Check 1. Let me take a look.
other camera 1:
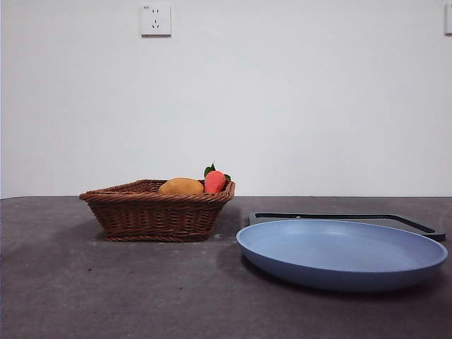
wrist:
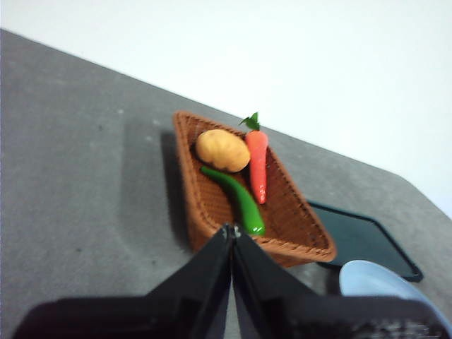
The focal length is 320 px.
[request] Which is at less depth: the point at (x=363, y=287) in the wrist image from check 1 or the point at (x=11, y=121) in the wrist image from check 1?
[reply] The point at (x=11, y=121) in the wrist image from check 1.
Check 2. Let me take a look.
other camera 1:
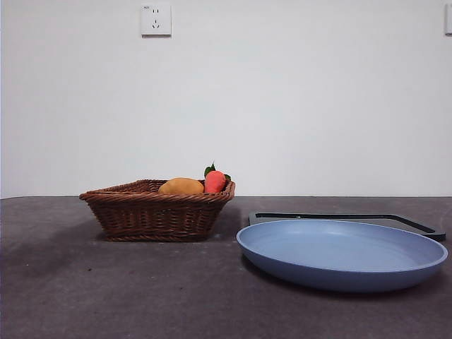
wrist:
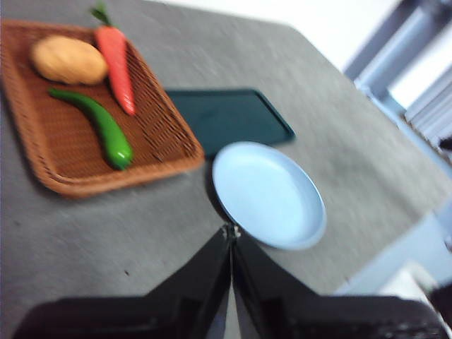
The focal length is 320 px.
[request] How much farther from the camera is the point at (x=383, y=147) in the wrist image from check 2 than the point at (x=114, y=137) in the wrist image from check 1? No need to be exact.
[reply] 36 centimetres.
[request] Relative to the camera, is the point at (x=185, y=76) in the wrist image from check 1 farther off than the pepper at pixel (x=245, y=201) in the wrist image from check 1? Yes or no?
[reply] Yes.
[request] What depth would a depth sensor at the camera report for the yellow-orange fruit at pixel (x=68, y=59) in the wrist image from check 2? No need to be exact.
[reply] 43 centimetres.
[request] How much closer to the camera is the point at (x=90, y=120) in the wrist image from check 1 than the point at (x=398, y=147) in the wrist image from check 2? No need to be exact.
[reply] 40 centimetres.
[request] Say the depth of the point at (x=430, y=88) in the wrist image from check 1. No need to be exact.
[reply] 96 centimetres.
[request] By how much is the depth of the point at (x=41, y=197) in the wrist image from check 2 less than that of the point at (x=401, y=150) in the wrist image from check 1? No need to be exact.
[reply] 74 centimetres.
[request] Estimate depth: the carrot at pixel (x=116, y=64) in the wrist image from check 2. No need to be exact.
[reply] 47 centimetres.
